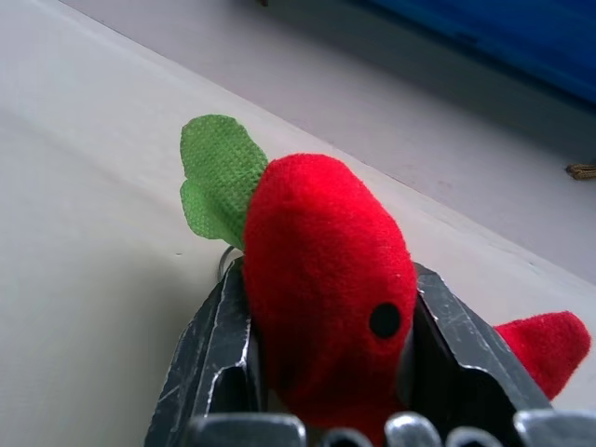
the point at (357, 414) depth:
2.7 in
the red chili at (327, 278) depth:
2.4 in
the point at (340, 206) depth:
2.5 in
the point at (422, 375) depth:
2.6 in
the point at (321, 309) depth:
2.4 in
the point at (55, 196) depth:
4.4 in
